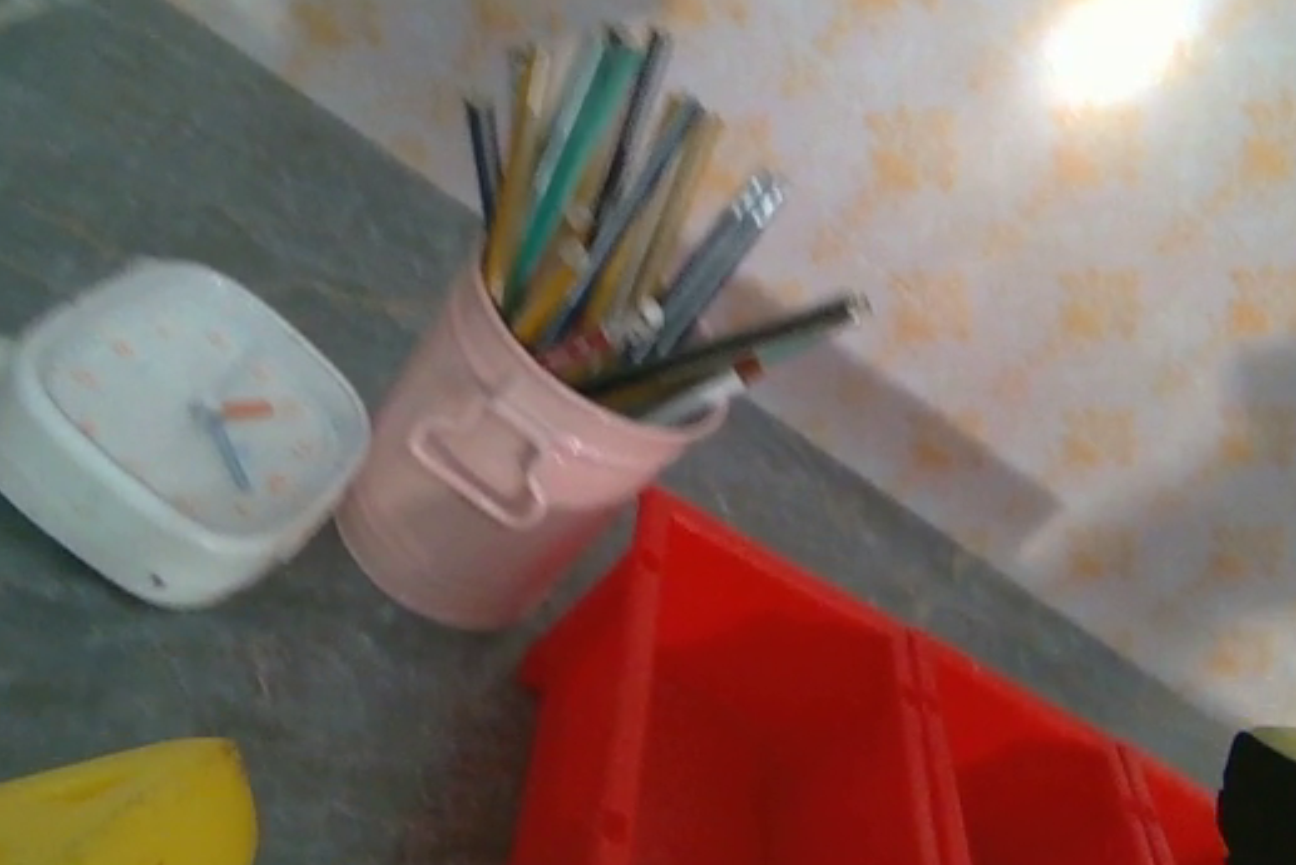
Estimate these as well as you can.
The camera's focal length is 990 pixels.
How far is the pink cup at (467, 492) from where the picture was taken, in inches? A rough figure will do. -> 12 in
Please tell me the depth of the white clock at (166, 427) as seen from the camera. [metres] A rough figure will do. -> 0.28 m
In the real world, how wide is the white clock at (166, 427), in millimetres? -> 94 mm
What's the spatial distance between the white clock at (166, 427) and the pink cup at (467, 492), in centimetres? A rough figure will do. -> 9 cm
